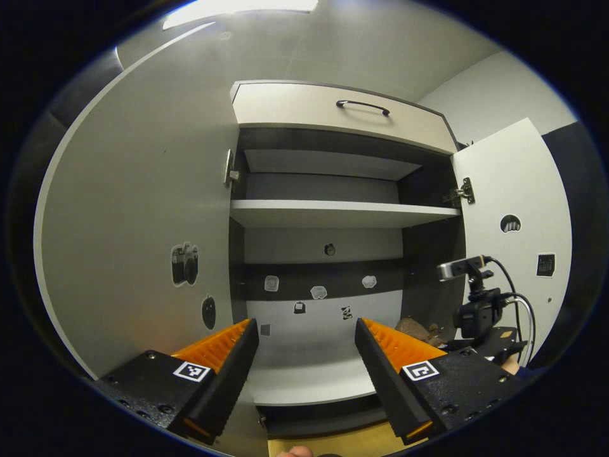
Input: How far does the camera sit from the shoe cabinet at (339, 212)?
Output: Estimated at 13.6in.
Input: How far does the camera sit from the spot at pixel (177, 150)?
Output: Estimated at 4.6in.
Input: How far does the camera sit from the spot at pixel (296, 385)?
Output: Estimated at 14.6in.
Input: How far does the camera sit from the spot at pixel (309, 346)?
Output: Estimated at 20.5in.
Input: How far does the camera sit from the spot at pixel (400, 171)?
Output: Estimated at 20.7in.
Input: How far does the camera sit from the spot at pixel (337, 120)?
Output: Estimated at 12.3in.
